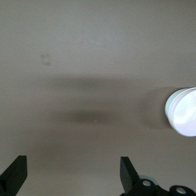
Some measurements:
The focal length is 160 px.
> How far must you still advance to be level with the white bowl at [169, 107]?
24.6 cm
> How far must you still advance to be level with the pink bowl at [192, 115]?
26.3 cm
> From the jaws, how far left or right is the pink bowl at [192, 115]?
right by 30.5 cm
